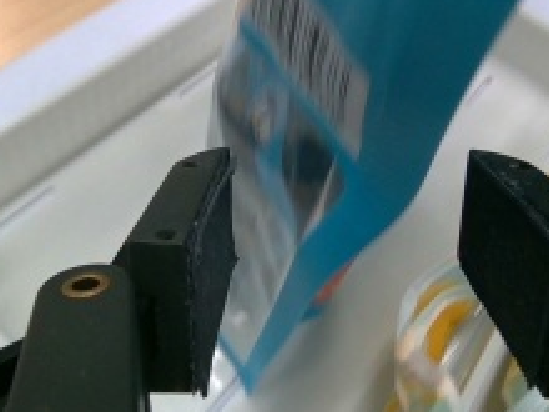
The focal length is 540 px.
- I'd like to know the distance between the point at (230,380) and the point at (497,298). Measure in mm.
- My estimate is 150 millimetres.
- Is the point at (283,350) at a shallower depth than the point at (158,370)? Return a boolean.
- False
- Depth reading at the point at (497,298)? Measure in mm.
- The camera is 93 millimetres from the point at (497,298).
